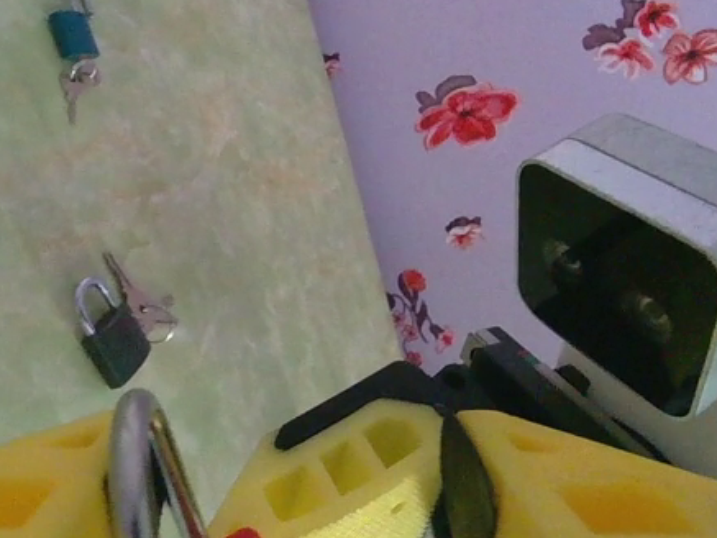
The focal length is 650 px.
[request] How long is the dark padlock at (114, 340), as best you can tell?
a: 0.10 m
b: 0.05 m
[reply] b
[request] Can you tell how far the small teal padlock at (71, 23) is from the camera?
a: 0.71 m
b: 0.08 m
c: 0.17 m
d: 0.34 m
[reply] d
